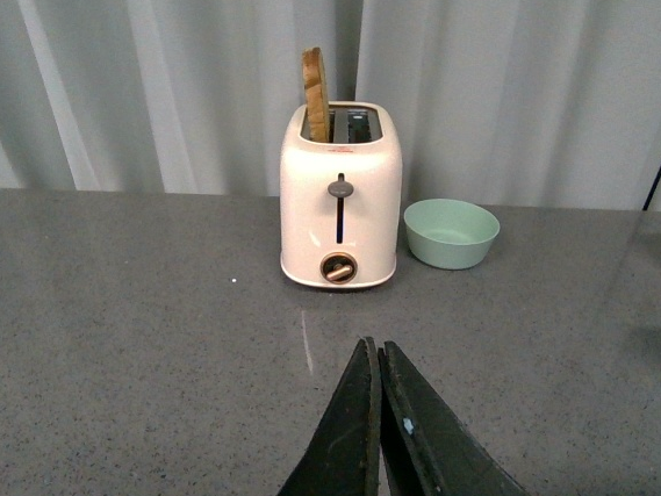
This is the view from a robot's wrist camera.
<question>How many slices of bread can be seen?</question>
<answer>There is one slice of bread.</answer>
<question>What's the camera depth reading for the point at (597, 98)? I need it in cm. Just the number.</question>
<answer>65.2</answer>
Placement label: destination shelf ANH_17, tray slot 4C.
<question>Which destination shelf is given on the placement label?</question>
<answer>ANH_17</answer>
<question>Give the depth of the toaster at (340, 200) relative to the camera. I need it in cm. Just the number.</question>
<answer>45.1</answer>
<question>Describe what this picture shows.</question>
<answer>A cream toaster with a slice of bread sticking out stands next to a pale green bowl on a grey speckled surface, with a light curtain behind and dark gripper fingers in front.</answer>
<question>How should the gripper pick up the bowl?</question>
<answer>Gently pinch it by the rim.</answer>
